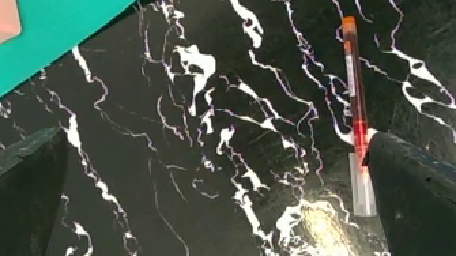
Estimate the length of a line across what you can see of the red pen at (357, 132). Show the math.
Actual span ≈ 14.2 cm
Opposite edges: (346, 18), (365, 216)
Apparent span = √((365 − 346)² + (216 − 18)²) = 199 px
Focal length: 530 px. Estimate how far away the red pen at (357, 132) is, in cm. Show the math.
Depth = focal length × actual span ÷ apparent span = 530 × 14.2 ÷ 199 = 37.8 cm
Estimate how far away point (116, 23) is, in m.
0.46
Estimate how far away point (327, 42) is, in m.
0.40
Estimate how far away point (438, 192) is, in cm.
10.2
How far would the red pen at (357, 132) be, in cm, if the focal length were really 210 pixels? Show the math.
Depth = focal length × actual span ÷ apparent span = 210 × 14.2 ÷ 199 = 15.0 cm
